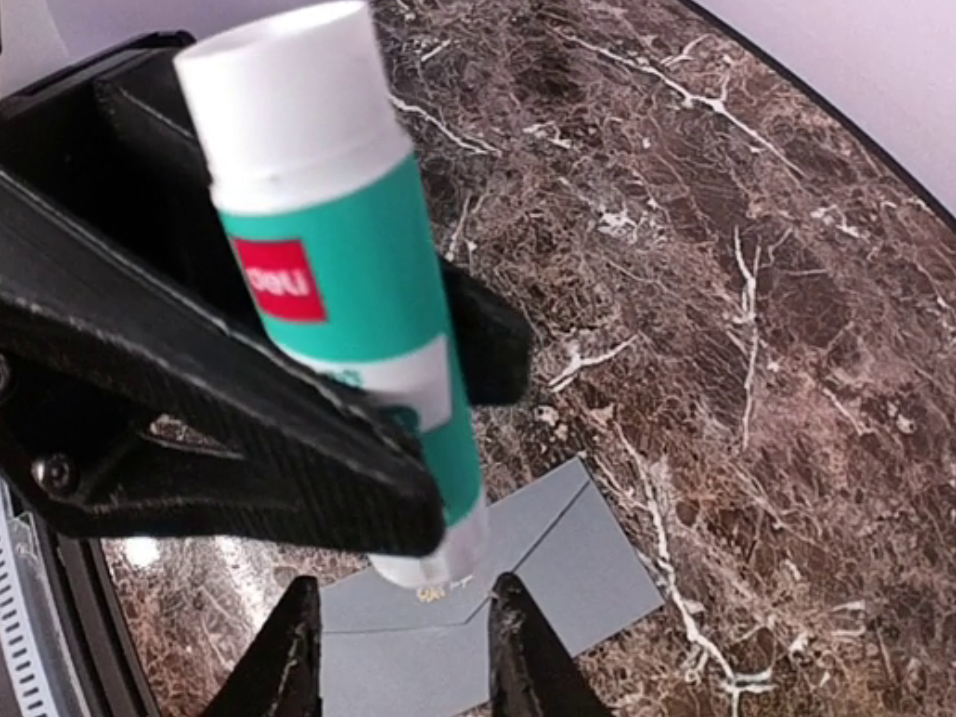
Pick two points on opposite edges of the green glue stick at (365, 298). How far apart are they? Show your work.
Actual size ≈ 1.8 cm
Edges: (265, 330), (439, 275)
Size in pixels = sqrt((439 - 265)^2 + (330 - 275)^2) = 182 px
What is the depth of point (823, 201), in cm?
43.1
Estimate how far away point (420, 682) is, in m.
0.327
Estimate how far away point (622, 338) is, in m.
0.415
